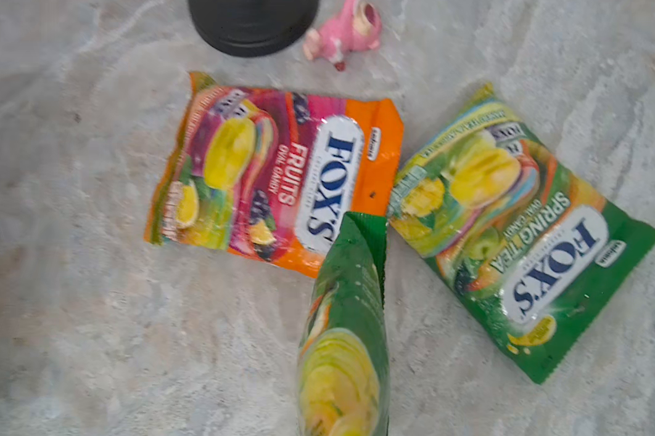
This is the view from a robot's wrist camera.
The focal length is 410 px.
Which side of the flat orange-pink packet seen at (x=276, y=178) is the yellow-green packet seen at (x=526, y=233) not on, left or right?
left
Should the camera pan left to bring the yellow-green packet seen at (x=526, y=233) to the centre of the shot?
no
